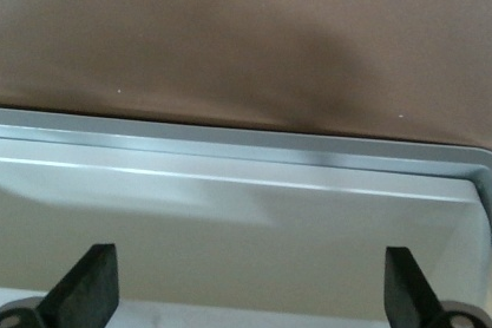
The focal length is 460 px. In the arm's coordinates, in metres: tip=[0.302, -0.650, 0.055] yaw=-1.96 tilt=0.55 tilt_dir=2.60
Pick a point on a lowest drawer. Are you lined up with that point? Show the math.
Lowest drawer: pixel (194, 223)
Going straight down, the gripper lands at: (251, 272)
Gap right in the image ≈ -0.035 m
Gap up in the image ≈ -0.026 m, ignoring height (the point only appears above the landing spot because of the viewpoint)
Image right, in the arm's axes = (cos(yaw), sin(yaw)) = (cos(-1.96), sin(-1.96)) = (-0.379, -0.925)
Image up, in the arm's axes = (-sin(yaw), cos(yaw)) = (0.925, -0.379)
Move = gap right × image right + gap up × image up = -0.035 × (-0.379, -0.925) + (-0.026) × (0.925, -0.379) = (-0.011, 0.042) m
Goal = tip + move = (0.302, -0.650) + (-0.011, 0.042) = (0.291, -0.608) m
Distance to move = √((-0.011)² + 0.042²) = 0.043 m
Lined up (within 0.02 m)? 0.043 ≥ 0.02, so no
